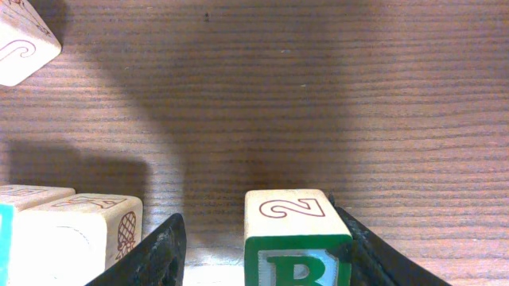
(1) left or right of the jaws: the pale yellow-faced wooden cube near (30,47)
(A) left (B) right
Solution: A
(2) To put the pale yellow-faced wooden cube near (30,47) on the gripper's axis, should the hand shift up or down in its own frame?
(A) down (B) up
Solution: B
